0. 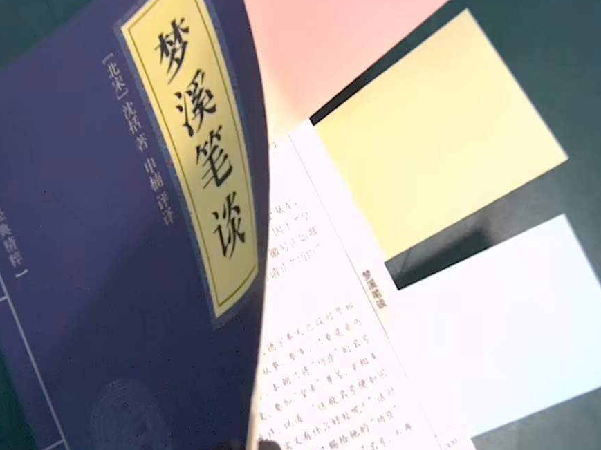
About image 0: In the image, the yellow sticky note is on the right.
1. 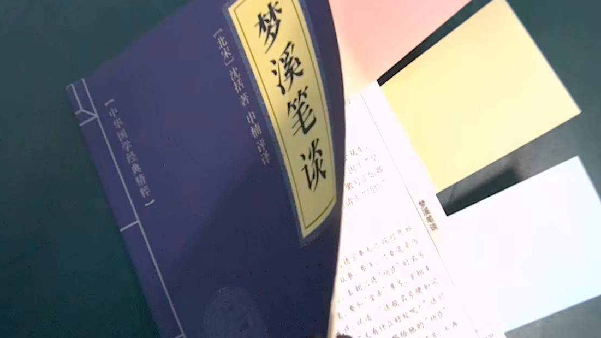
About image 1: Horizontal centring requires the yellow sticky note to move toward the left.
